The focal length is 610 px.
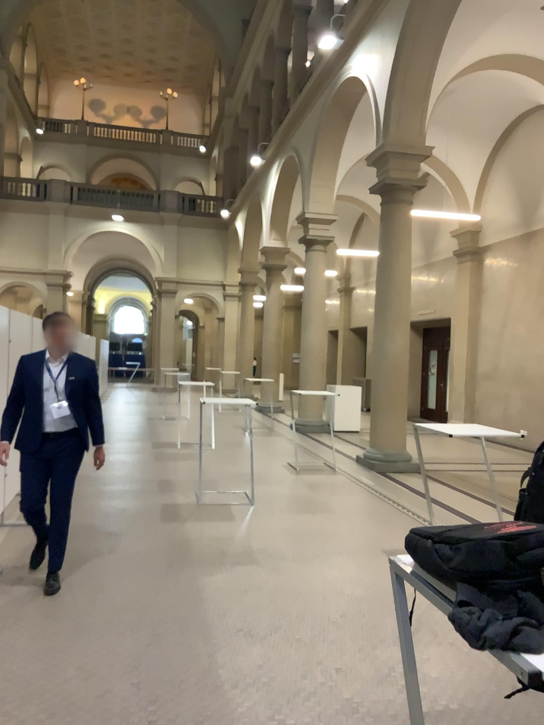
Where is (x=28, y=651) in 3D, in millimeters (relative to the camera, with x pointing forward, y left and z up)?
(3178, 1267, -1551)

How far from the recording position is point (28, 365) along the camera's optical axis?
13.4 ft

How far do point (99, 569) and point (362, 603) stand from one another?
73.1 inches

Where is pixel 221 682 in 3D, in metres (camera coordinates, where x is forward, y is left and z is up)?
(2.94, 0.24, -1.58)

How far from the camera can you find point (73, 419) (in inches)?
159

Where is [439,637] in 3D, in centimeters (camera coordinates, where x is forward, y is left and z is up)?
(354, -98, -165)

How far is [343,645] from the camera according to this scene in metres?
3.33

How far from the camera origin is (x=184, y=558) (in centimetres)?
461

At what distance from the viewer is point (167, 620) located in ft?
11.7

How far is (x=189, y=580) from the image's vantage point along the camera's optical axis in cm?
419

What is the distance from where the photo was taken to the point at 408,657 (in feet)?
6.83

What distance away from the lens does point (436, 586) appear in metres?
1.28

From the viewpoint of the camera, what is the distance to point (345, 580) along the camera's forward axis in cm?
427

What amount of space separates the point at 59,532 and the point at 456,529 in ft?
11.1
